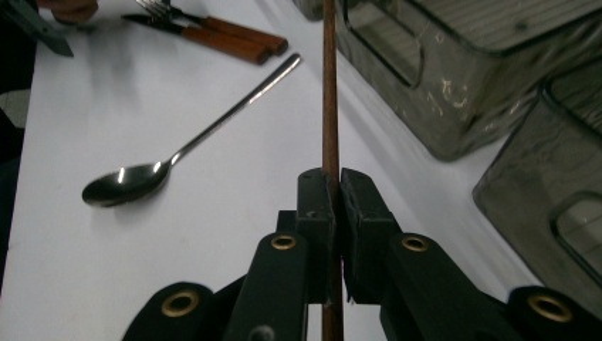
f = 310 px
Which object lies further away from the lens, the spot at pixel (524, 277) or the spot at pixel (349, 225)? The spot at pixel (524, 277).
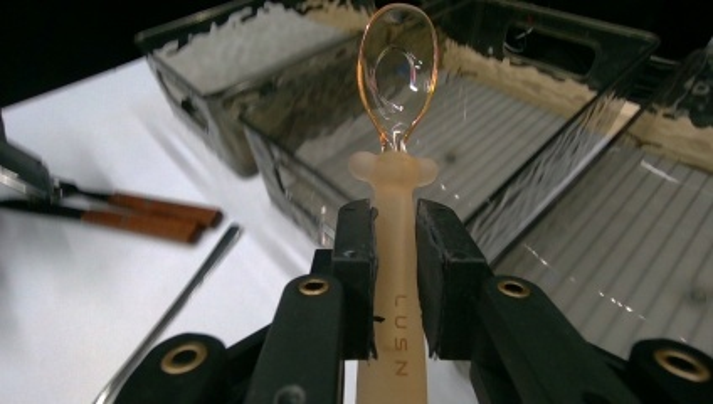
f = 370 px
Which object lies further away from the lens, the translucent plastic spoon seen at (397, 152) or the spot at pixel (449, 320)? The translucent plastic spoon seen at (397, 152).
